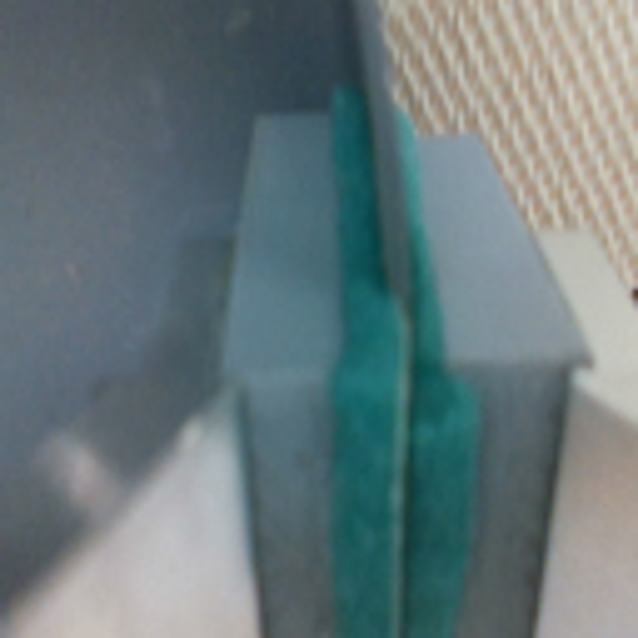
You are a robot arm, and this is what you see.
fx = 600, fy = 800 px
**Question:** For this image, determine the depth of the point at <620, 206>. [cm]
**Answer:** 9.0 cm

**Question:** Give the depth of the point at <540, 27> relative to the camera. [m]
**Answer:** 0.083 m

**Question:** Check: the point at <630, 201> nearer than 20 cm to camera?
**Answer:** Yep

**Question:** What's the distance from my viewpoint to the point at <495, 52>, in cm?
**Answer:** 8.4 cm

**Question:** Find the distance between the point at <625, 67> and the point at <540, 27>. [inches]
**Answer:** 0.5 in

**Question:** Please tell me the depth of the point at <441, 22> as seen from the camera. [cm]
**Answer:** 8.3 cm

